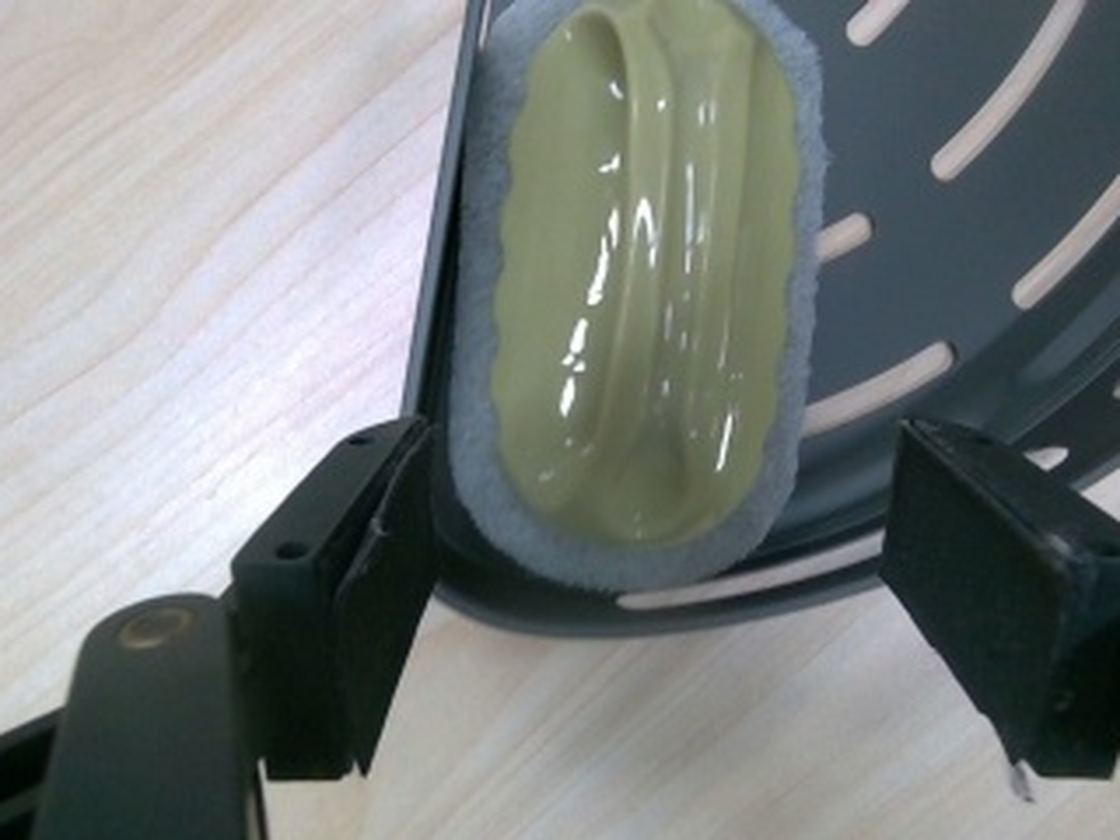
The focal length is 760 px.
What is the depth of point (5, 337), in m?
0.176
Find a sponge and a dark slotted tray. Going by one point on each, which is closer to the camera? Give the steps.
Sponge: pixel (645, 166), depth: about 14.3 cm
Dark slotted tray: pixel (1034, 358), depth: about 20.1 cm
Compare the depths: 14.3 < 20.1
Closer to the camera: sponge
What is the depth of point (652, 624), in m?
0.157
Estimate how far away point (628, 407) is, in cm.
14.8
